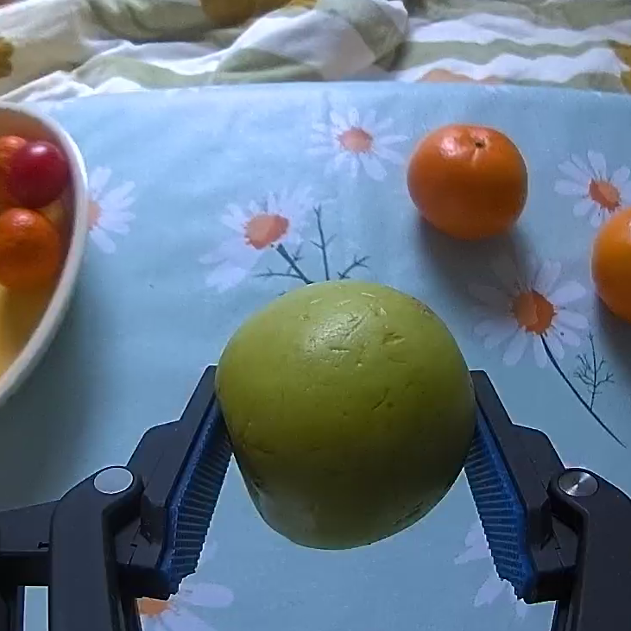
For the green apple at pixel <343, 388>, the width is 4 cm.
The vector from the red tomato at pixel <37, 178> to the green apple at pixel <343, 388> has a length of 20 cm.
